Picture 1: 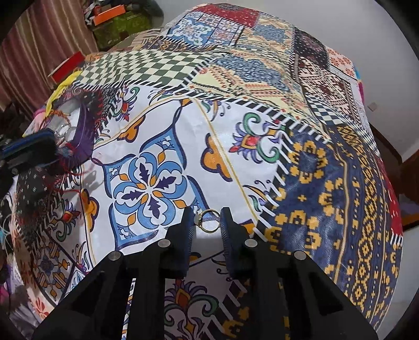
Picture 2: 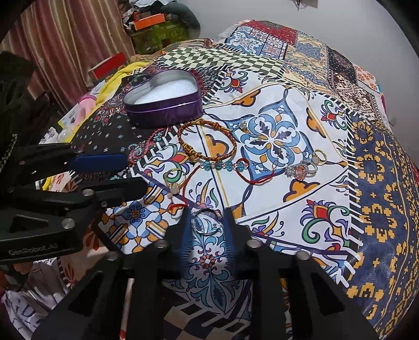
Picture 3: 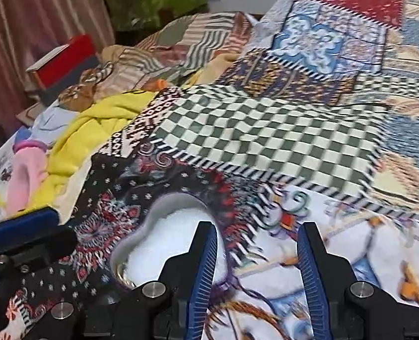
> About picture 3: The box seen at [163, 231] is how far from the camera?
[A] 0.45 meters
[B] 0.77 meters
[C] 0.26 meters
[C] 0.26 meters
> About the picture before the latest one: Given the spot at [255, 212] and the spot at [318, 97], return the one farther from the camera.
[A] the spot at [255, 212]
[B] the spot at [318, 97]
[B] the spot at [318, 97]
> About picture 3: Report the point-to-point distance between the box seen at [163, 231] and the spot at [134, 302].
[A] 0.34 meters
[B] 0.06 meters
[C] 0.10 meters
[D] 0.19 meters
[D] 0.19 meters
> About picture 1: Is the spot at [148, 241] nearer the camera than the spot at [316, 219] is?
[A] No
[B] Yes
[A] No
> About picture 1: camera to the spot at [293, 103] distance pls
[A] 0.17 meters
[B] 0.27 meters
[A] 0.17 meters
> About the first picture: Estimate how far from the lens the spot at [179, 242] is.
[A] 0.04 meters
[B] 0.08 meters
[B] 0.08 meters
